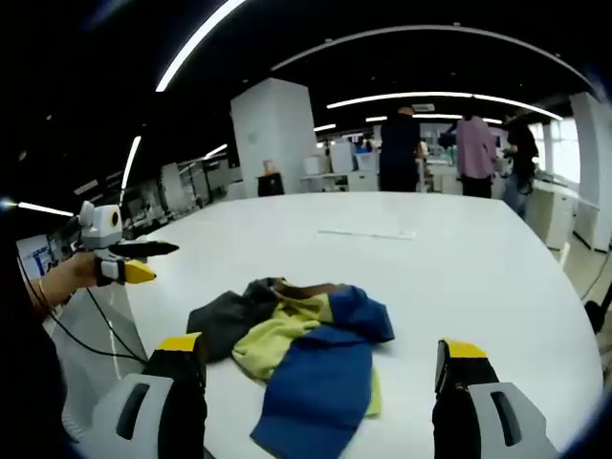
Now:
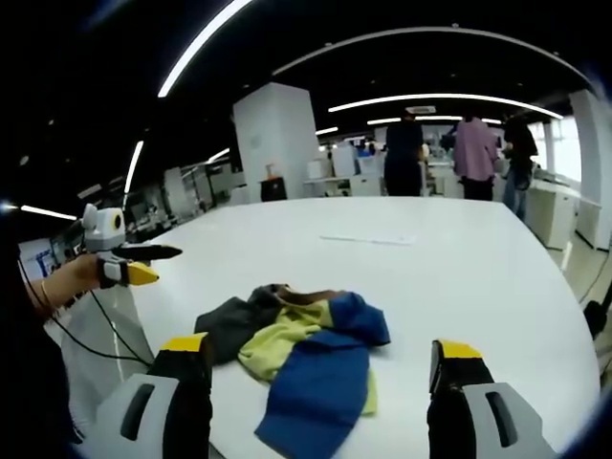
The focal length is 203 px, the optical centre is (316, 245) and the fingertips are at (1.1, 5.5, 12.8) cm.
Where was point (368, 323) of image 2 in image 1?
[371, 318]
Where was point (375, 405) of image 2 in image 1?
[379, 406]
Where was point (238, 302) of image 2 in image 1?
[233, 296]
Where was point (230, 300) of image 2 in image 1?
[225, 294]
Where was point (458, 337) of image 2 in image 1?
[461, 333]
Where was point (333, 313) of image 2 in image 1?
[333, 307]
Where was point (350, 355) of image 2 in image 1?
[351, 352]
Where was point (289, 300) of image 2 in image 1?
[286, 294]
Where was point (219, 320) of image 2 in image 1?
[213, 316]
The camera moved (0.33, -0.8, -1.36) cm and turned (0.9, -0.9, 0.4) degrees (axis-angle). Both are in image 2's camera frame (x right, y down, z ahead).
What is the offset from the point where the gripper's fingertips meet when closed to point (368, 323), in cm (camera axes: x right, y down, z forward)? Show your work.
In image 1: (371, 318)
Lens distortion: small
Corrected for the turn = (371, 318) rotated by (-0.9, 0.9, -0.4) degrees = (375, 322)
Shift in x = 375 − 368 = 7 px, too small to triangulate
Depth by eye ≈ 24.8 cm
Right of the camera ≈ 6.9 cm
Down from the camera ≈ 10.3 cm
From the fingertips = (right, down, depth) − fingertips = (6.9, 10.3, 24.8) − (1.1, 5.5, 12.8) = (5.8, 4.8, 12.0) cm
Between the fingers? no
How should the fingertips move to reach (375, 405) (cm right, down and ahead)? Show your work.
In image 1: (379, 406)
Lens distortion: significant, but it mostly cancels in the depth
Corrected for the turn = (379, 406) rotated by (-0.9, 0.9, -0.4) degrees = (385, 412)
Shift in x = 385 − 375 = 10 px
Pixels from centre = 385 − 316 = 69 px
Depth = (focal length × move right − pixels from centre × move ahead) / shift = (203 × 0.33 − 69 × (-1.36)) / 10 = (66.99 − (-93.84)) / 10 = 160.83 / 10 = 16.1 cm
Right of the camera ≈ 6.3 cm
Down from the camera ≈ 17.2 cm
From the fingertips = (right, down, depth) − fingertips = (6.3, 17.2, 16.1) − (1.1, 5.5, 12.8) = (5.2, 11.7, 3.3) cm
Between the fingers? no
